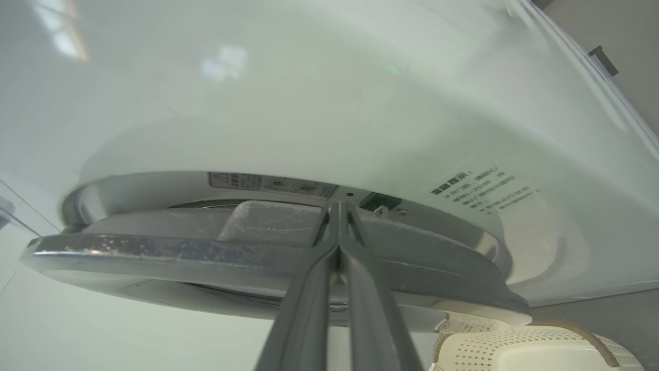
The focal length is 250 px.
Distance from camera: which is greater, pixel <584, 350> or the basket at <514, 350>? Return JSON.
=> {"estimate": "basket at <514, 350>"}
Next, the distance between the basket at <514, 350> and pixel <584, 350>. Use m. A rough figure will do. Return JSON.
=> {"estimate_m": 0.11}
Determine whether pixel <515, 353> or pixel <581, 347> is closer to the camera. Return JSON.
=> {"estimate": "pixel <581, 347>"}
